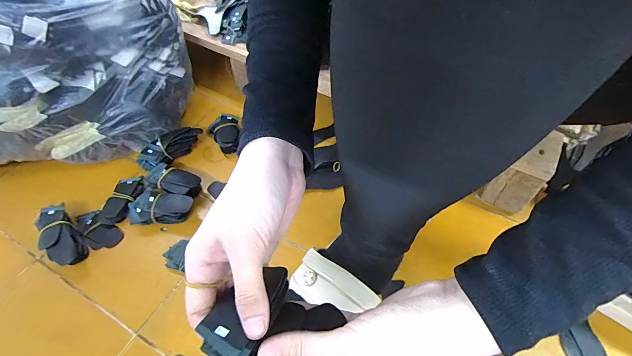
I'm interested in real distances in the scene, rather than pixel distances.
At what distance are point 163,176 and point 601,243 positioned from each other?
0.530 metres

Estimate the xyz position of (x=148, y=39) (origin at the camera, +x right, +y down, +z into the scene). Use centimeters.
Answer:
(-26.4, -21.9, 52.5)

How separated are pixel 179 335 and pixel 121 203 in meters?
0.226

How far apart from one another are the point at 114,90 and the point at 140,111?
47 mm

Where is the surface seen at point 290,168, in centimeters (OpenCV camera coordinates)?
(-1.9, -0.7, 23.9)

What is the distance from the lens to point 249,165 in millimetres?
226

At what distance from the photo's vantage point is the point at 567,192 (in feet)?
0.632

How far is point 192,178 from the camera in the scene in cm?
52.2

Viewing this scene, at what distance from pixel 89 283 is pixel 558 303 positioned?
528 millimetres

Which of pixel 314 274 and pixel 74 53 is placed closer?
pixel 314 274

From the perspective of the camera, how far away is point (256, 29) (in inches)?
11.62

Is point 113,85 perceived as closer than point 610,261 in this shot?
No

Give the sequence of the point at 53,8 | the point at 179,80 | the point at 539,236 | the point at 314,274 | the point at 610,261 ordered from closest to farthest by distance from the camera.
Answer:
the point at 610,261 → the point at 539,236 → the point at 314,274 → the point at 53,8 → the point at 179,80

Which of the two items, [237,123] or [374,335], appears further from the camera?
[237,123]

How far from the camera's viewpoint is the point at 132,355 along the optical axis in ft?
1.308

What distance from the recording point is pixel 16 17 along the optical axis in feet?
1.354

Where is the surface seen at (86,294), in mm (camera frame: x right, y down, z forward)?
(-309, 156, 448)

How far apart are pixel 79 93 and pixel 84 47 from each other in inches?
2.58

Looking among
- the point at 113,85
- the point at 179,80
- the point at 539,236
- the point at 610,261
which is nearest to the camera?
the point at 610,261

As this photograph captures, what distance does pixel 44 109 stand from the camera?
1.577ft

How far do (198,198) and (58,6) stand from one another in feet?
1.053

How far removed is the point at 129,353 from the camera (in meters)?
0.400

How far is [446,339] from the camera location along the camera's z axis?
179 millimetres
